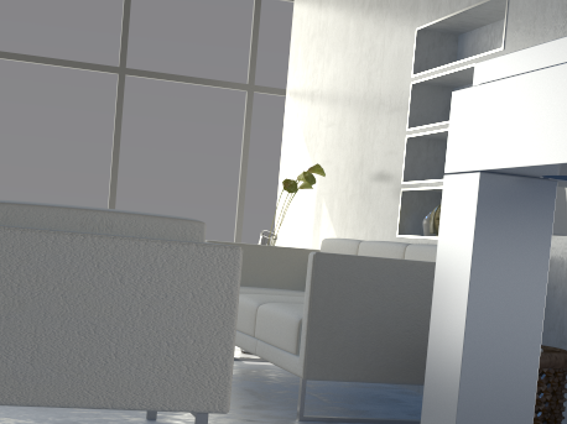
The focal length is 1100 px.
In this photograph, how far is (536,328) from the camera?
1.29 m

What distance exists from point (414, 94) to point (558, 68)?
4.16 meters

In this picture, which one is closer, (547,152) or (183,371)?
(547,152)

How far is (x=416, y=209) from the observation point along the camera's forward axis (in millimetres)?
5251

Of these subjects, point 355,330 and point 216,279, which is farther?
point 355,330

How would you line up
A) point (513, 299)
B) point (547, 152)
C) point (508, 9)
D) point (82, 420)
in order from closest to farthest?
1. point (547, 152)
2. point (513, 299)
3. point (82, 420)
4. point (508, 9)

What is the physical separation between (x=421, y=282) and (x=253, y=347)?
0.87m

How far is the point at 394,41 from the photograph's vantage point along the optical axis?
5530mm

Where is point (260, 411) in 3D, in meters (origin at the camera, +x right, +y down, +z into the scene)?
(-0.08, 0.72, 3.92)

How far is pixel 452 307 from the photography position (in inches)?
51.5

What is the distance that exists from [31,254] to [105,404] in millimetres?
418

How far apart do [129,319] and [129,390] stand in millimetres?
179

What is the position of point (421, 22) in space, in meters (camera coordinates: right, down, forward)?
(0.65, -0.88, 5.21)

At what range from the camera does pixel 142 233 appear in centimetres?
284

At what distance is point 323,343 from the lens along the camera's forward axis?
3735 millimetres

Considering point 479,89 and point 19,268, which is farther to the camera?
point 19,268

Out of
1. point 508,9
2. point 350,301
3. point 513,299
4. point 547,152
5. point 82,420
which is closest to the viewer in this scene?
point 547,152

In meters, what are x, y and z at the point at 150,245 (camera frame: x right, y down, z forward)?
(-0.33, 0.09, 2.78)

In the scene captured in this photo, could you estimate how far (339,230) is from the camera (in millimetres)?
6057

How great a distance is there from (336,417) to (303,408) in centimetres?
13

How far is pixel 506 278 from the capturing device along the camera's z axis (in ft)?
4.21

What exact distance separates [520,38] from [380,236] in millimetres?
1505

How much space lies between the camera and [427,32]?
17.3ft
